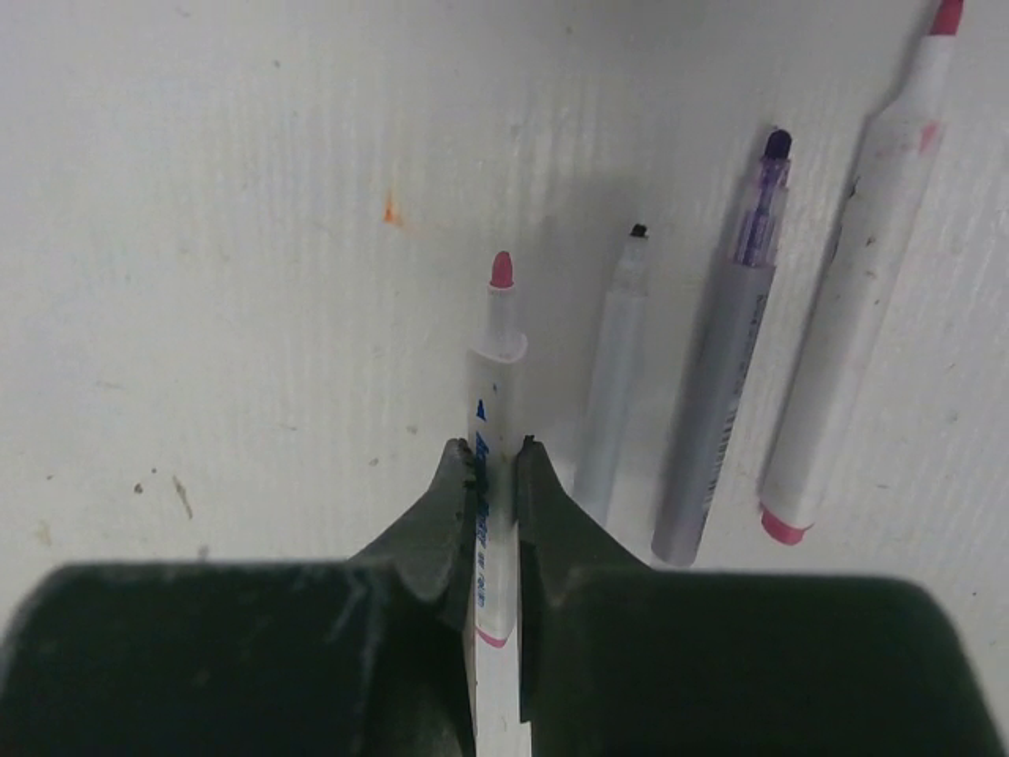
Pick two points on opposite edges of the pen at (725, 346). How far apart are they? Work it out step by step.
Real size ≈ 1.1 cm
Edges: (702, 340), (750, 353)
Apparent size = √((750 − 702)² + (353 − 340)²) = 50 px
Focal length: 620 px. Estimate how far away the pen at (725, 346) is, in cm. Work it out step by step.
Distance = focal length × real size / apparent size = 620 × 1.1 / 50 = 13.6 cm
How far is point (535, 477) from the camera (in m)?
0.12
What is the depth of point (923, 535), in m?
0.15
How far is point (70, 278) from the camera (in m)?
0.17
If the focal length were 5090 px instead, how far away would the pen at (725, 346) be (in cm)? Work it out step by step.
Distance = focal length × real size / apparent size = 5090 × 1.1 / 50 = 112.0 cm
